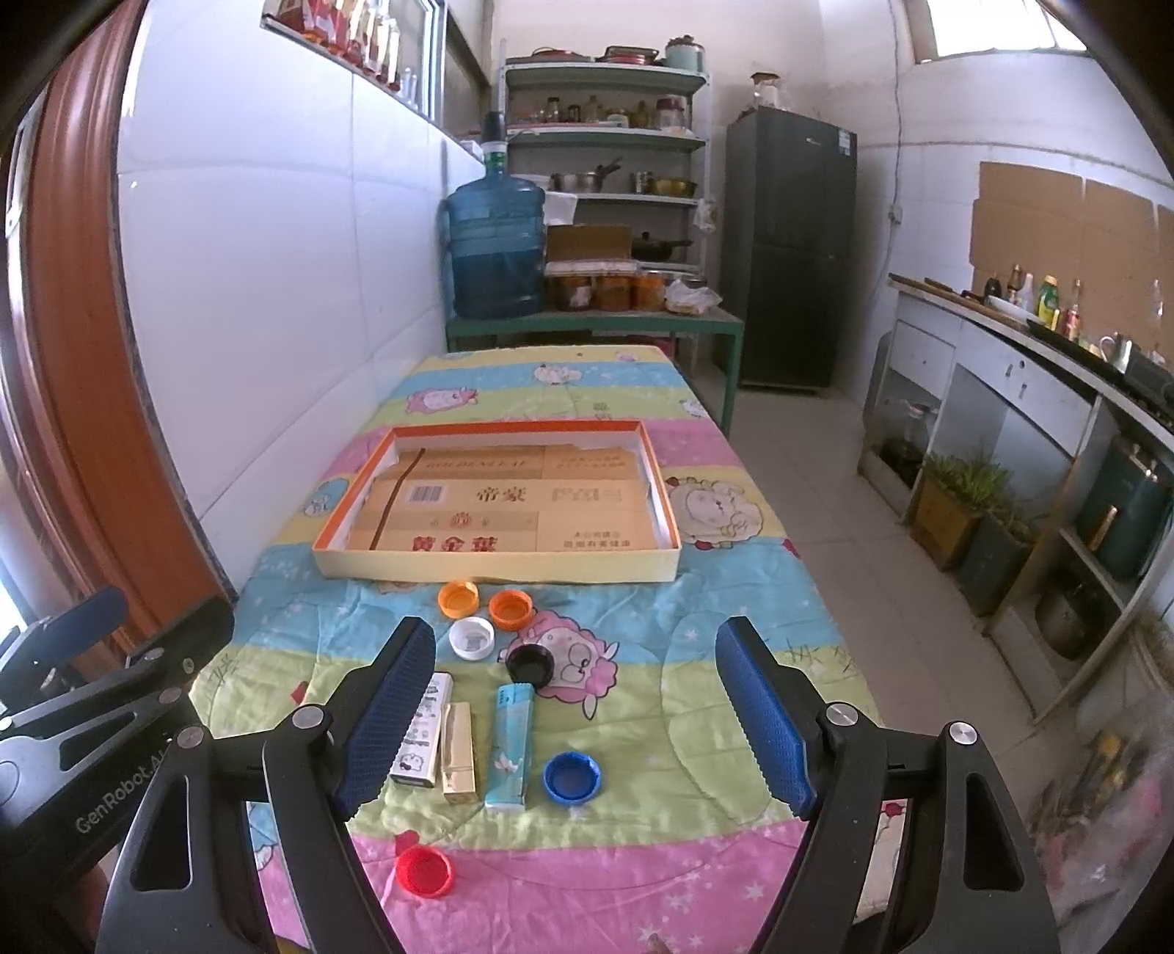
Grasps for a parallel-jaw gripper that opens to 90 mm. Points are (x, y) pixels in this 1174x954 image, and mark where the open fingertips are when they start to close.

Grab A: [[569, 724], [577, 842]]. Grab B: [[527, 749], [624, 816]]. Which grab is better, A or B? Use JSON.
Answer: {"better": "A", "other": "blocked"}

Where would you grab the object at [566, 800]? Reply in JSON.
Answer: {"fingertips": [[564, 743], [575, 822]]}

